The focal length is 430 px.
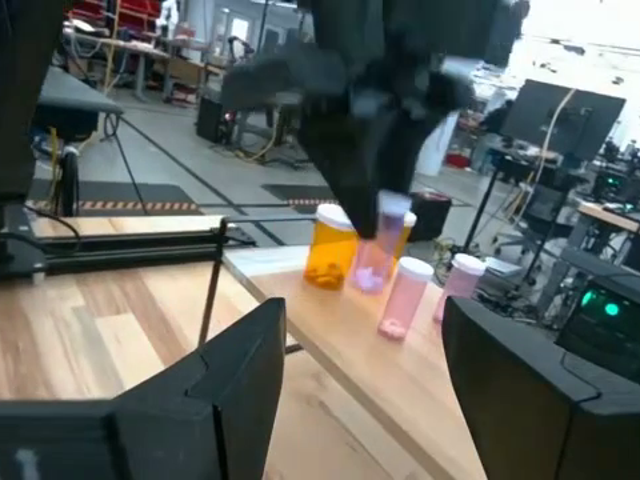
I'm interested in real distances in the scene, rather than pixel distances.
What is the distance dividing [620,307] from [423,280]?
2.690 meters

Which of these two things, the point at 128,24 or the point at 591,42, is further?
the point at 128,24

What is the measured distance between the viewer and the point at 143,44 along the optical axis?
4.894m

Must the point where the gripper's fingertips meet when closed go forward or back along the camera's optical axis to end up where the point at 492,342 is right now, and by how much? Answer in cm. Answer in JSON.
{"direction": "back", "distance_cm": 2.9}

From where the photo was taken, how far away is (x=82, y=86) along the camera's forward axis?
3.336 ft

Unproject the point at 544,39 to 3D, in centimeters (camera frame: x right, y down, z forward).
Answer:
(209.5, -187.0, 396.9)

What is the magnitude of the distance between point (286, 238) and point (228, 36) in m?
2.856

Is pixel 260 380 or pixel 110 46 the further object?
pixel 110 46

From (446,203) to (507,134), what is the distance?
79.9cm

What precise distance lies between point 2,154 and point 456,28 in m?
0.464

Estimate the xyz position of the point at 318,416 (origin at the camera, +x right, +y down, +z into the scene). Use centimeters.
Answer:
(-0.2, 18.2, 44.2)

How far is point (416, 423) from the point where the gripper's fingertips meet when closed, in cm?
17.9

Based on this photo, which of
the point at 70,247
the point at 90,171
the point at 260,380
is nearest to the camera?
the point at 260,380

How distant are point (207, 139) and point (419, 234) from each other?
2.807 m

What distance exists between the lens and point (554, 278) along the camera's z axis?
2.853m

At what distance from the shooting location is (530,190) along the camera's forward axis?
9.796 feet

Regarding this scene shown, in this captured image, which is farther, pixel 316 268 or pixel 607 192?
pixel 607 192

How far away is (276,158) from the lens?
4929 millimetres

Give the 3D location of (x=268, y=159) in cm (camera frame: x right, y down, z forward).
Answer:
(-57.7, -90.9, 488.5)

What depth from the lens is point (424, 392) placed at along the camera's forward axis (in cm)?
28.5

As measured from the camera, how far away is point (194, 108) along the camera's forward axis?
5.689 m

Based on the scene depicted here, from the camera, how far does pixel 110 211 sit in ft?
8.829

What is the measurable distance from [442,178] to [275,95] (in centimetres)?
545.6

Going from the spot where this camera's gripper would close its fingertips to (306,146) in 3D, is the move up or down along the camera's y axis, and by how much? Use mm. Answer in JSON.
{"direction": "up", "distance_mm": 74}

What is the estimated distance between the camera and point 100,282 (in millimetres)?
562

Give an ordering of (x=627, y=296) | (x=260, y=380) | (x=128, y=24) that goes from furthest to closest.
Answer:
(x=128, y=24)
(x=627, y=296)
(x=260, y=380)

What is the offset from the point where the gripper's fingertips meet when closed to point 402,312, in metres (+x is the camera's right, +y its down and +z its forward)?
(0.051, 0.037, 0.222)
